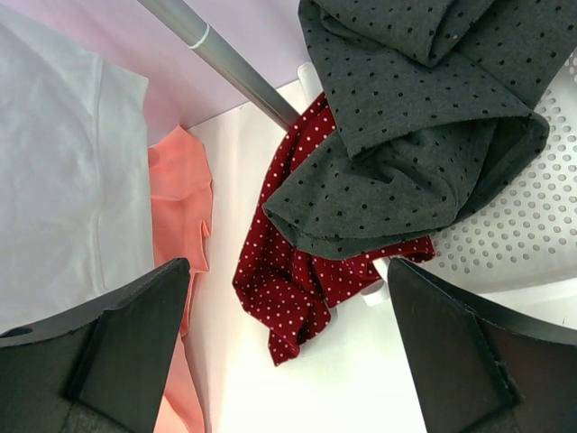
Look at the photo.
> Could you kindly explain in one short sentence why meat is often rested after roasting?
Resting helps the meat keep its juices when it is cut.
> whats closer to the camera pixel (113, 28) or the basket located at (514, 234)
The basket located at (514, 234)
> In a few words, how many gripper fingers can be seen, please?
Two gripper fingers
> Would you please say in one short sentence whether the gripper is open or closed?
The gripper is open.
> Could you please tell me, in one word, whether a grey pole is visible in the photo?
Yes
